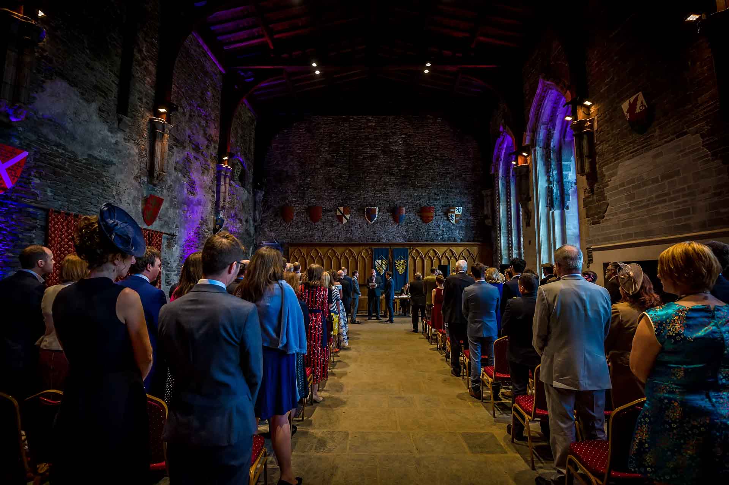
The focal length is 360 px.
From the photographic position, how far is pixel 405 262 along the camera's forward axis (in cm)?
1280

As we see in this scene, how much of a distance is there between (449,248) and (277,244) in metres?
6.19

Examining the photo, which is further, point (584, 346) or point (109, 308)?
point (584, 346)

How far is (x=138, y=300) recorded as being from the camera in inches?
57.3

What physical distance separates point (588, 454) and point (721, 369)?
0.93 m

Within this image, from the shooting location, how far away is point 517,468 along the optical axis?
261 centimetres

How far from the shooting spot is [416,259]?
12.8 meters

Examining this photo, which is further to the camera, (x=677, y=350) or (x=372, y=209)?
(x=372, y=209)

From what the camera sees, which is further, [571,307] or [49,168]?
[49,168]

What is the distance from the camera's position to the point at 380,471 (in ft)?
8.50

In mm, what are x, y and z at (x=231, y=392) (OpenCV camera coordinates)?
(-524, 592, 1407)

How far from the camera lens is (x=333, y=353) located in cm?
593

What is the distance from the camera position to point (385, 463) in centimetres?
269

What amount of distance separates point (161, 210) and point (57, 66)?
283 centimetres

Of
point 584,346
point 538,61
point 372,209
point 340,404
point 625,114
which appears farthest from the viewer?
point 372,209

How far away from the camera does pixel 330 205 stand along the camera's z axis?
513 inches

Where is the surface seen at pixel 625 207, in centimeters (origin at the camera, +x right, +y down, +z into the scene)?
(397, -54, 545)

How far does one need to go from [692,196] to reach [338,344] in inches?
220

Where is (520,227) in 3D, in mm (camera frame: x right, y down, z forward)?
(5088, -501, 11648)

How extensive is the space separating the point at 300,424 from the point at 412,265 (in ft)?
32.0

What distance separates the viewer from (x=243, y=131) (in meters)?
11.6

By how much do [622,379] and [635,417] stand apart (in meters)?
0.87

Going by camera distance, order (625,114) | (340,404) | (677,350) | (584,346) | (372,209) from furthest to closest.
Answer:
(372,209)
(625,114)
(340,404)
(584,346)
(677,350)
